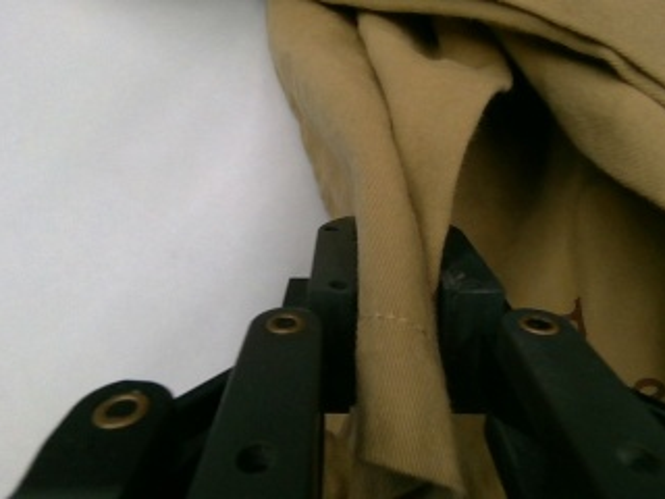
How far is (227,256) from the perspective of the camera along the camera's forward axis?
0.13 m

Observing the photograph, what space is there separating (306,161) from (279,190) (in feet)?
0.04

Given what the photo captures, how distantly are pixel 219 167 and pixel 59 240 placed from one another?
0.05m

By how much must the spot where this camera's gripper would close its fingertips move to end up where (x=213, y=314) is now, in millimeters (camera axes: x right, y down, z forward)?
(-48, 16, 14)

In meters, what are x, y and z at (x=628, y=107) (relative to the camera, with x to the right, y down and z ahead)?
(0.056, -0.027, 0.081)

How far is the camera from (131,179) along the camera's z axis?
148 mm

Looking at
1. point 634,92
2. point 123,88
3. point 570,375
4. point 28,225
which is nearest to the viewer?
point 570,375

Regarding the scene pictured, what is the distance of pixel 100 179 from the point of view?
0.489 feet

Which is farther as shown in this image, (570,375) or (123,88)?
(123,88)

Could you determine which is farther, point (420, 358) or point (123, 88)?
point (123, 88)

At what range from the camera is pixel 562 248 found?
0.12 meters

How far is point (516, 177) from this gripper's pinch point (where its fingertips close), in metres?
0.05

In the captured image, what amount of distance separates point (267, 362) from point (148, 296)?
80 millimetres

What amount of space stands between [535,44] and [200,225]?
10.1 cm

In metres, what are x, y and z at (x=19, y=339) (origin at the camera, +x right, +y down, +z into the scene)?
(-0.086, 0.025, 0.127)

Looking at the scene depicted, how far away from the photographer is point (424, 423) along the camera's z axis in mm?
67

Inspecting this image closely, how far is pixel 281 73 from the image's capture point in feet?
0.50

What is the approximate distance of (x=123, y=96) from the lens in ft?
0.54

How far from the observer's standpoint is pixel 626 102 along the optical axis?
8.2 centimetres

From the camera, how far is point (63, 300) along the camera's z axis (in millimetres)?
131

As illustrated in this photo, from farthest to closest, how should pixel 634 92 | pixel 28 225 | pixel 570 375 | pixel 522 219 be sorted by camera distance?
pixel 28 225 → pixel 522 219 → pixel 634 92 → pixel 570 375

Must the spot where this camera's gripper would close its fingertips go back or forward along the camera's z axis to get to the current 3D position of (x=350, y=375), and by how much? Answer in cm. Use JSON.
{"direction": "back", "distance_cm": 3.1}

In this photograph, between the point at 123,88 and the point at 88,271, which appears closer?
the point at 88,271

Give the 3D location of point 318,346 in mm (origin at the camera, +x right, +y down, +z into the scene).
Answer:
(-2, 14, 66)

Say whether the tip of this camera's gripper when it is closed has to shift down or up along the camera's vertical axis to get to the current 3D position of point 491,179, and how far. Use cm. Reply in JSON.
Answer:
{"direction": "up", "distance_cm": 2.2}

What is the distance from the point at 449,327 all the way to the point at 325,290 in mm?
23

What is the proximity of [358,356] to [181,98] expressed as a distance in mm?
126
